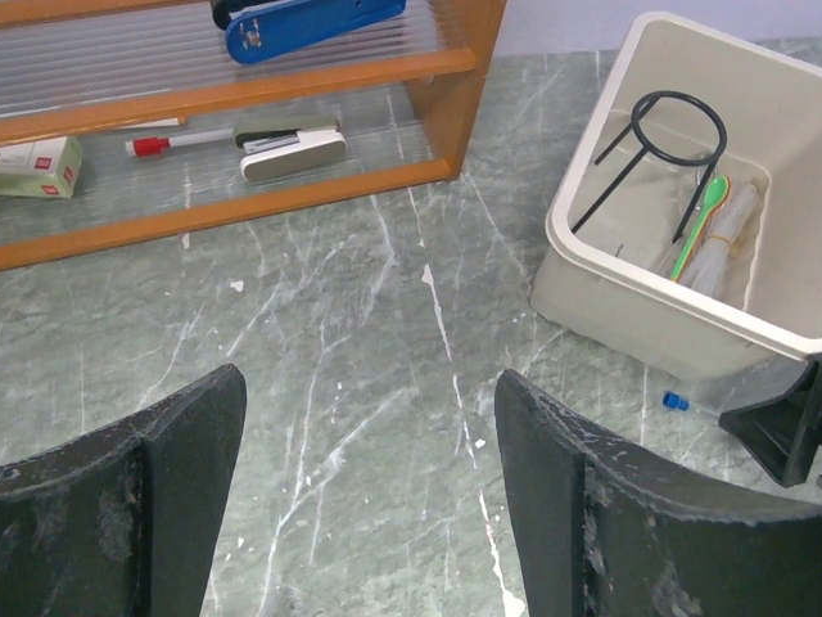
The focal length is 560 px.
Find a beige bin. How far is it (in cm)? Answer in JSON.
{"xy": [795, 109], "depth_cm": 49.7}
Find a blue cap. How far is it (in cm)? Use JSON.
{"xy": [674, 401], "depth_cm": 48.5}
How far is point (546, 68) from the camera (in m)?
0.666
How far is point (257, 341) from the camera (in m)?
0.493
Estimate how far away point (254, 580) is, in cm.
41.2
